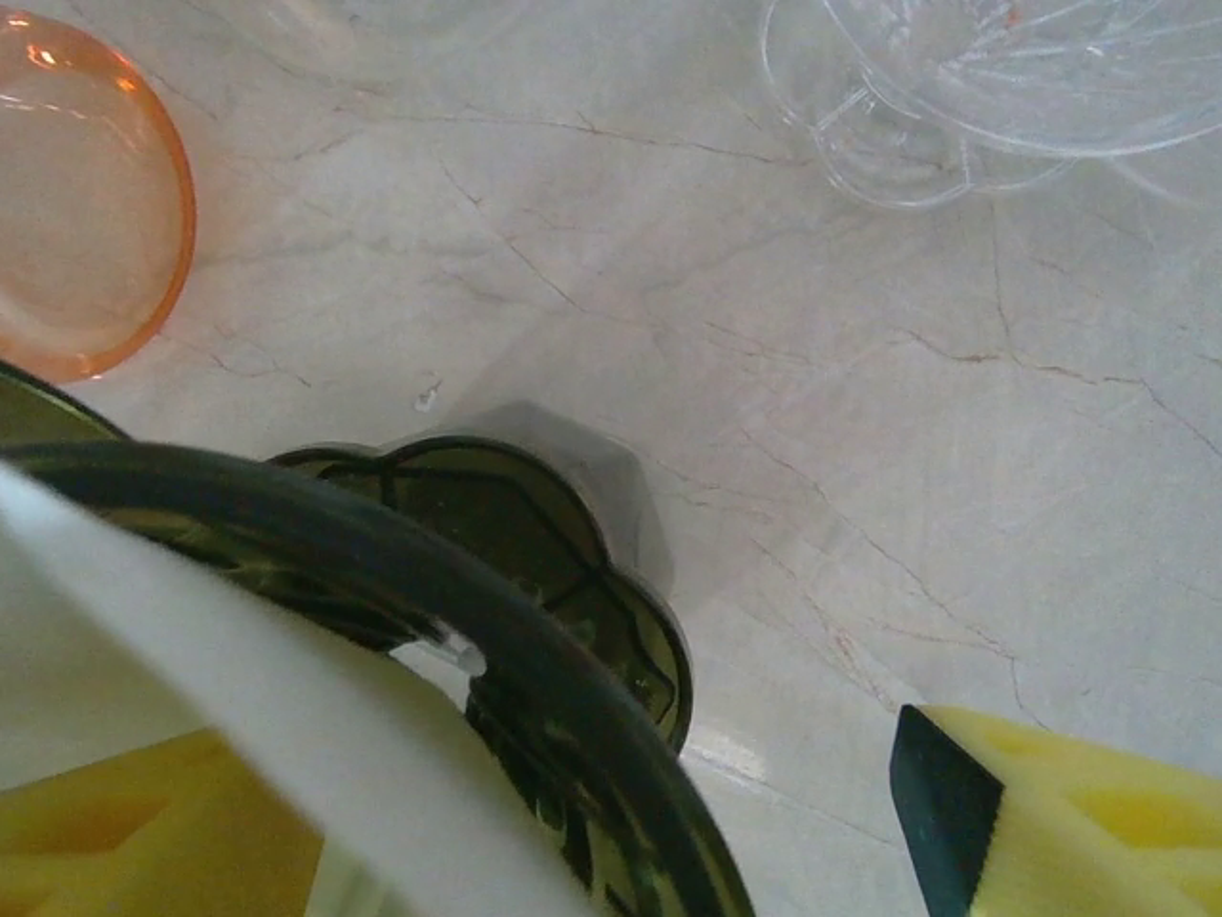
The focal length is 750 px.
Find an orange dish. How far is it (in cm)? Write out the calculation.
Location: (77, 211)
Endpoints: (98, 41), (98, 375)
Size in pixels = 375 - 41 = 334 px
Physical size ≈ 10.0 cm
Depth = focal length * physical size / size in pixels = 750 * 10.0 / 334 = 22.5 cm
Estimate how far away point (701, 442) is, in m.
0.22
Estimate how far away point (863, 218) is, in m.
0.21
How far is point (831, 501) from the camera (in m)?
0.22
